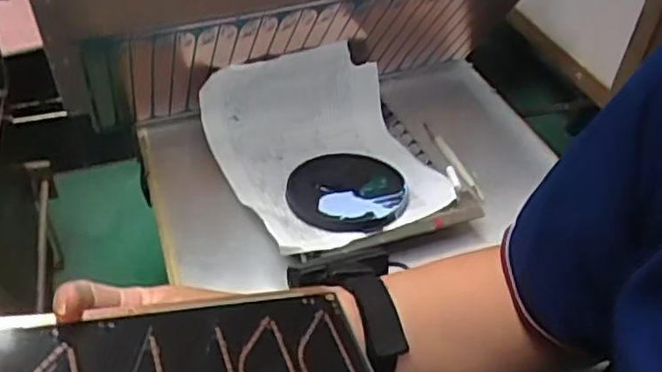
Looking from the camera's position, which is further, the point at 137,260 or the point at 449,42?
the point at 137,260

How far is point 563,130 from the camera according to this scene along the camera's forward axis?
5.448 ft

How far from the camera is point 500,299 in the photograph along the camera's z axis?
1.383 ft

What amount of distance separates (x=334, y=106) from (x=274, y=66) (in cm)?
9.5

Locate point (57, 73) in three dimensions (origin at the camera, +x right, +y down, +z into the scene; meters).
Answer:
(-0.286, -0.118, 0.689)

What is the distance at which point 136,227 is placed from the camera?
1431 millimetres

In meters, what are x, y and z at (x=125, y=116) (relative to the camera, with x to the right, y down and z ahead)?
(-0.225, -0.077, 0.722)

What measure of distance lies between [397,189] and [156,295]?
338 millimetres

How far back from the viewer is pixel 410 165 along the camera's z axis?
716mm

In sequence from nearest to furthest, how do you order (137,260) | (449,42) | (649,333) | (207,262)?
(649,333) < (207,262) < (449,42) < (137,260)

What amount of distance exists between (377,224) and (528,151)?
0.27 meters

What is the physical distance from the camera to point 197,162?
2.639ft

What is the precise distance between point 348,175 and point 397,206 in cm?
7.3

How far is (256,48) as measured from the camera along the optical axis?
65.6cm

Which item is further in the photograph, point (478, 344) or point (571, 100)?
point (571, 100)

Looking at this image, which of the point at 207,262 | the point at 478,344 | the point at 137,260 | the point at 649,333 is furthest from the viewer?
the point at 137,260

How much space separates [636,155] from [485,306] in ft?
0.55

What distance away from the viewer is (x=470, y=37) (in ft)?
2.65

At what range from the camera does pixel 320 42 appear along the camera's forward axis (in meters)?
0.68

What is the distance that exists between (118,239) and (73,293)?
1145 millimetres

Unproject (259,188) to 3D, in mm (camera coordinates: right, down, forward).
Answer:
(-73, 2, 670)

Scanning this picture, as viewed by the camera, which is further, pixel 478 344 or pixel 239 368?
pixel 478 344

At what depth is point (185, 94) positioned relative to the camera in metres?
0.74
